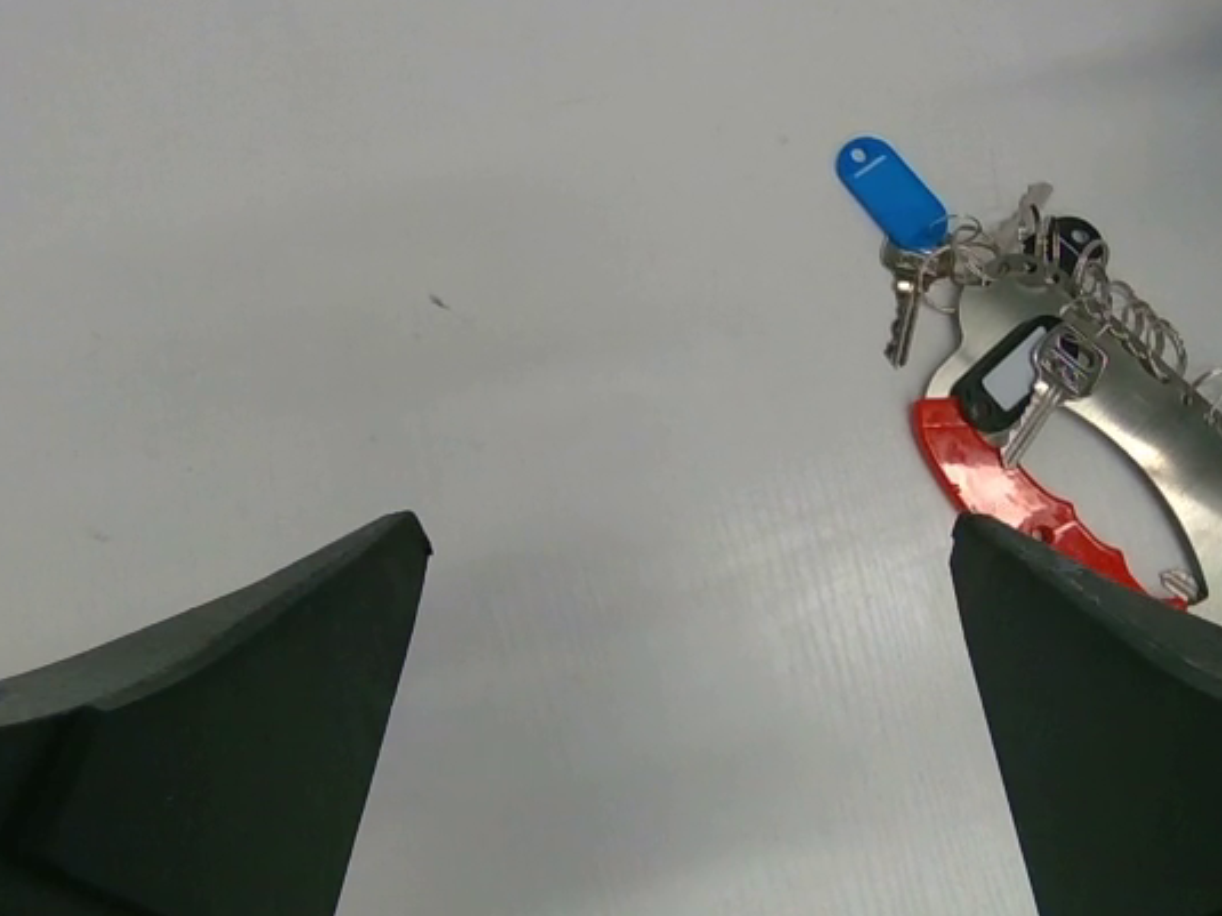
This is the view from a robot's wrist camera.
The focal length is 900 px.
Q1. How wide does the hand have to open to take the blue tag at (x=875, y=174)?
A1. 2.2 cm

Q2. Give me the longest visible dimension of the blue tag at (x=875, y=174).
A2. 4.8 cm

